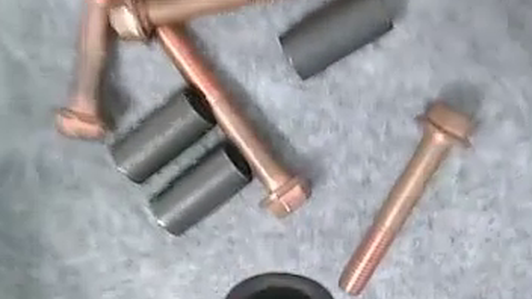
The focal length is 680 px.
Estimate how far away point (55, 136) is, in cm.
24.8
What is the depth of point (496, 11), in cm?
22.6
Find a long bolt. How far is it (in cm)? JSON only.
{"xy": [445, 126], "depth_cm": 22.8}
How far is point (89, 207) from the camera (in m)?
0.254
